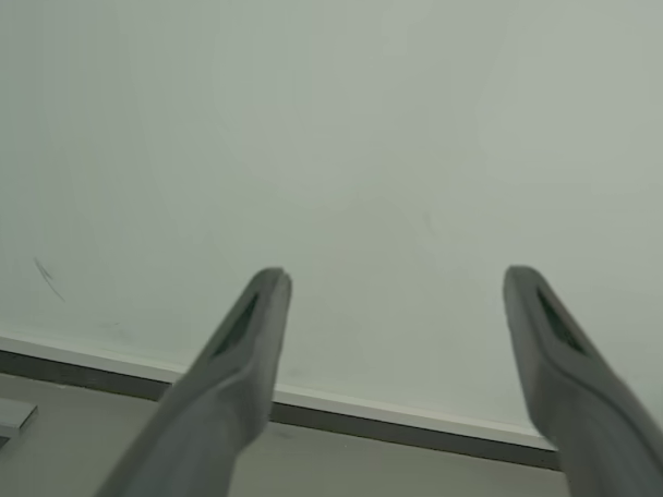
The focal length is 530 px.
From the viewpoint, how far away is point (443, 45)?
0.572 meters

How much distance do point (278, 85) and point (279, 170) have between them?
100 millimetres

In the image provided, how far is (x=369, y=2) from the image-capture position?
1.845 feet

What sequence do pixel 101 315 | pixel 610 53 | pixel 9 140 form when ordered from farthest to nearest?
1. pixel 101 315
2. pixel 9 140
3. pixel 610 53

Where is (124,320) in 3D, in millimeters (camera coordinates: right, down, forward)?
(-282, 100, 758)

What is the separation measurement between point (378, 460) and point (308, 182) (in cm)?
43.1

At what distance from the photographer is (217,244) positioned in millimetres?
698

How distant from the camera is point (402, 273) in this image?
0.693 m

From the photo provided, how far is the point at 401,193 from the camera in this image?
2.125 feet

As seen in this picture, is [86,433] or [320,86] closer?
[320,86]

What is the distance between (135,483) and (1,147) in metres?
0.723

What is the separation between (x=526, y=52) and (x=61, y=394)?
766mm

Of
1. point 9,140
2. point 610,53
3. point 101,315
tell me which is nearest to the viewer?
point 610,53

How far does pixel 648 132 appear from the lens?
58.8 cm

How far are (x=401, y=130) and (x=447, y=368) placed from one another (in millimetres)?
353

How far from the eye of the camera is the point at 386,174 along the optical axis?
0.640 meters

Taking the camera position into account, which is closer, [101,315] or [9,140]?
[9,140]

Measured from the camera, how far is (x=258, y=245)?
693 millimetres

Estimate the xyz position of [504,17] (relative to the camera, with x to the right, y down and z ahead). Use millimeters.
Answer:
(188, -251, 554)

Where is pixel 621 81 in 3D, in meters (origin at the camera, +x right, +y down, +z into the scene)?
(0.330, -0.191, 0.568)

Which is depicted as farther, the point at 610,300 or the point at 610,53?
the point at 610,300

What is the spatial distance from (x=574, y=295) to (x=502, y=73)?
1.029 feet

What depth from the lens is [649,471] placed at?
0.061 meters
